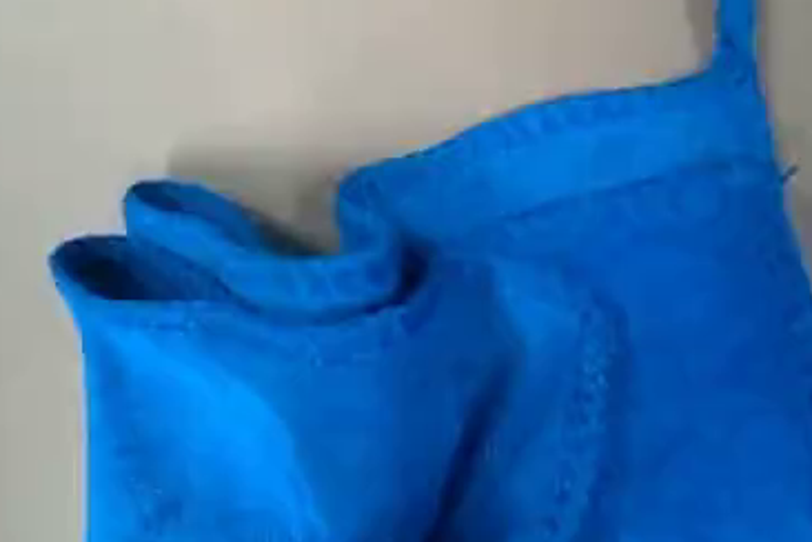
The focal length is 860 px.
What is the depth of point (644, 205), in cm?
14.7
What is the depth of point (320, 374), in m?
0.150
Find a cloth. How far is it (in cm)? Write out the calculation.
Pixel: (553, 372)
Opposite edges: (90, 457), (809, 288)
Size in the image = √((809 - 90)² + (457 - 288)²) = 739 px
Real size ≈ 13.4 cm
Depth = focal length · real size / size in the image = 860 · 13.4 / 739 = 15.6 cm
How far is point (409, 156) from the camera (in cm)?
15.2
